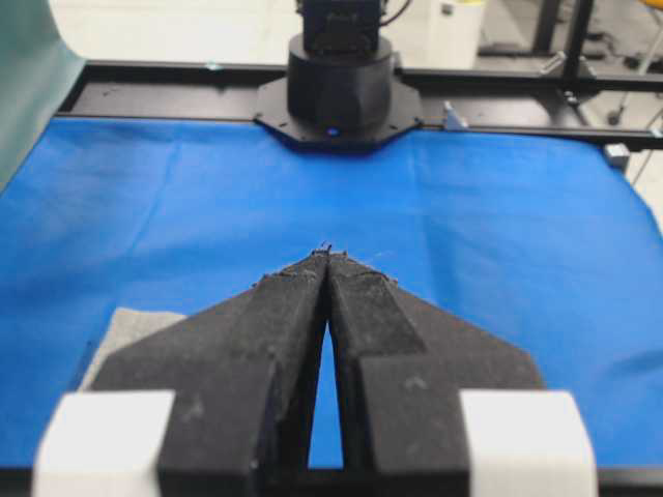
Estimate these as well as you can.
Q1. Check which of pixel <271, 70> and pixel <464, 56> is farther from the camera.
A. pixel <271, 70>
B. pixel <464, 56>
A1. B.

Q2. Measure how far pixel <44, 140> and pixel <356, 272> are from each other.
A. 105.5 cm
B. 47.1 cm
C. 70.5 cm
D. 157.9 cm
A2. C.

Q3. Which of pixel <169, 169> and pixel <537, 41> is the camera farther from?
A. pixel <169, 169>
B. pixel <537, 41>
A3. B.

Q4. distance camera pixel <263, 291>
A. 13.0 cm
B. 8.4 cm
C. 5.4 cm
D. 3.5 cm
A4. A.

Q5. If I'm looking through this camera, how far away is pixel <356, 272>?
A. 3.1 cm
B. 6.6 cm
C. 31.2 cm
D. 14.4 cm
A5. D.

